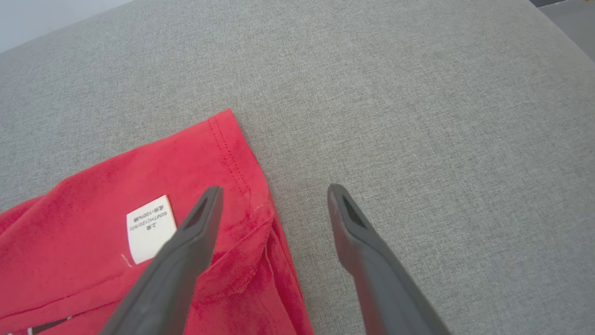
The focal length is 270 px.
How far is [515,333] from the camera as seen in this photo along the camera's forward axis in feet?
0.45

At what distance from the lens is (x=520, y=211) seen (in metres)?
0.16

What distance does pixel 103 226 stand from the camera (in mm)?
168

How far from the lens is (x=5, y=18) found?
0.41 m

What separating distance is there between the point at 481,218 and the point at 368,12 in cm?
19.6

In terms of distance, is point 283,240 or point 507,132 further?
point 507,132

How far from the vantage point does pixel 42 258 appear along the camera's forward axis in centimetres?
16.0

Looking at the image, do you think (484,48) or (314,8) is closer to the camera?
(484,48)

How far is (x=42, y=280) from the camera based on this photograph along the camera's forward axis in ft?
0.51

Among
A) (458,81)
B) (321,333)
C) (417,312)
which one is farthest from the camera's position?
(458,81)

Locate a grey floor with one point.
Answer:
[585,21]

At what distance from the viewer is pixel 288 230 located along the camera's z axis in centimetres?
16.5

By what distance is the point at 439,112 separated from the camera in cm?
19.3

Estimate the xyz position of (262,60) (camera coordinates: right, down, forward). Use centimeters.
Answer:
(-3.0, -9.0, 22.8)

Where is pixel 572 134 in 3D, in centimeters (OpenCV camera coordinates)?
(18.7, -2.3, 18.2)

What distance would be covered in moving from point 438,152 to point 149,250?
0.20 meters

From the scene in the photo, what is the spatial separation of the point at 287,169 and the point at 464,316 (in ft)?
0.44

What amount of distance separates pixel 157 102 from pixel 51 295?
0.513 feet
